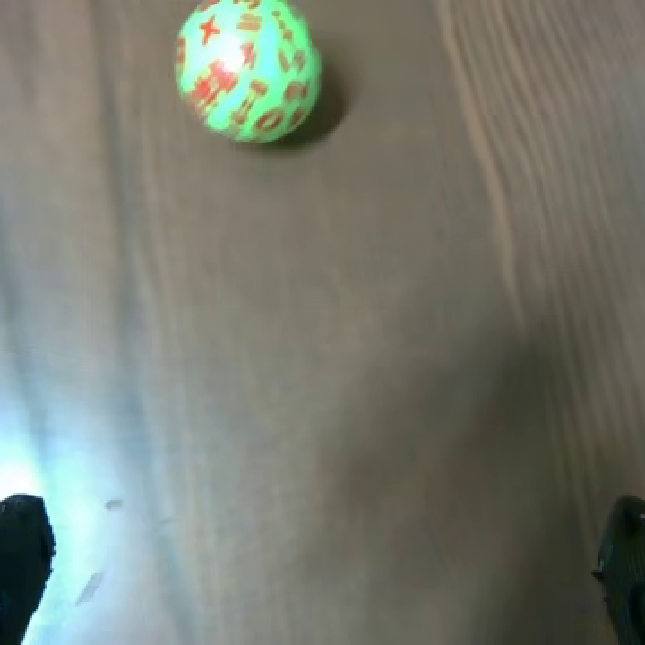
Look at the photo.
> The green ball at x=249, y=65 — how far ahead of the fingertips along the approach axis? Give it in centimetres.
It's 19.9 centimetres.
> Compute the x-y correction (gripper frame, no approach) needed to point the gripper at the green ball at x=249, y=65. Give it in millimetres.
The gripper should go 28 millimetres left and 62 millimetres up.
